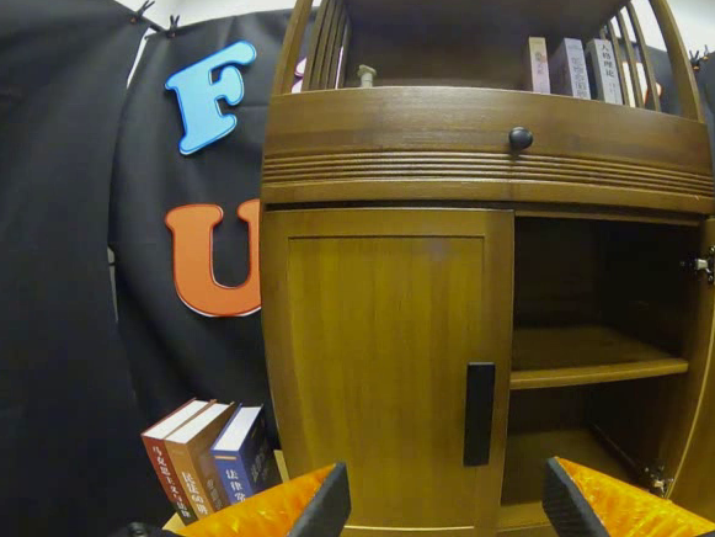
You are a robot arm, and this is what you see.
distance from camera to point (x=278, y=359) (cm)? Leave out the unit. 41.9
distance camera point (x=528, y=107)
I need it in cm. Leave out the unit. 37.0
Compute the norm of the vector from point (x=457, y=70) to point (x=624, y=173). I need it in cm. Leave out the unit. 53.3
Of point (x=624, y=173) and point (x=142, y=181), which one is farther from the camera? point (x=142, y=181)
Estimate how far from the lens point (x=457, y=70) is. I need it in cm. Leave out the unit. 73.3
Guess how far point (x=646, y=105) is from the lens. I need it in cm. Leave out the unit. 47.2
camera to point (x=622, y=143) distance pls
I need it in cm. Leave out the unit. 35.1
